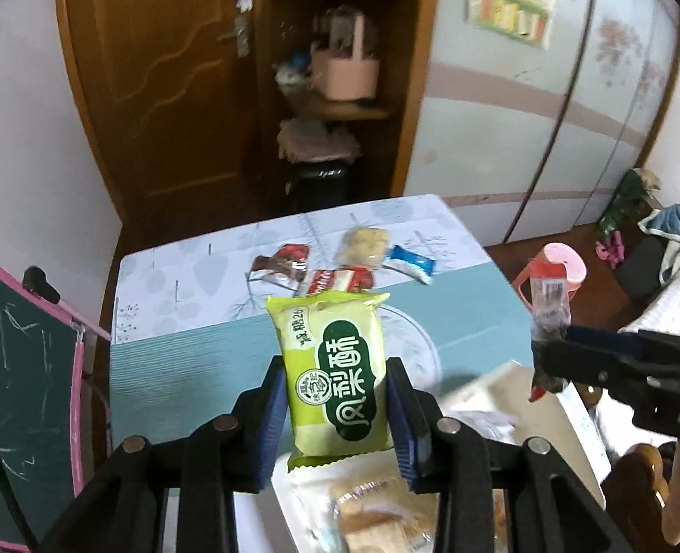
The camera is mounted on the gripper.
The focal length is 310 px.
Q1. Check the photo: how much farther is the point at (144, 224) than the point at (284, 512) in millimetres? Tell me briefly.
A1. It's 1277 mm deeper.

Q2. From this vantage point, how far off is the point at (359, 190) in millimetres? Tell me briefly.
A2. I'd say 1267 mm.

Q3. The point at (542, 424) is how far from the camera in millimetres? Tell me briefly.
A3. Maybe 291 mm.

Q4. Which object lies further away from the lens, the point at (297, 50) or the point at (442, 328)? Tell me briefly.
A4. The point at (297, 50) is more distant.

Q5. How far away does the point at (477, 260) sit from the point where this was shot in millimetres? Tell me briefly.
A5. It's 527 mm away.

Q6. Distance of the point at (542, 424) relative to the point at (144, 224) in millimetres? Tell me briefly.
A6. approx 1863 mm

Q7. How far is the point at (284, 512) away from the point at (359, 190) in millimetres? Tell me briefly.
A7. It's about 1211 mm.

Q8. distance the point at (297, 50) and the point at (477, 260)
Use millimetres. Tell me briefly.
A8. About 1182 mm, straight-line.

